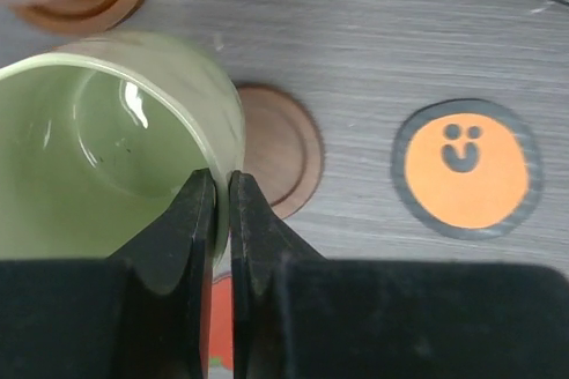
Estimate, in the real 3D scene, the distance from the pale green cup seen at <79, 134> to the blue-grey coaster seen at <467, 178>. No need to be exact. -> Best guess: 0.23 m.
Of the blue-grey coaster and the pale green cup, which one is farther from the camera? -> The blue-grey coaster, I'd say.
how wide would u say the blue-grey coaster is
No need to be exact. -> Approximately 0.08 m.
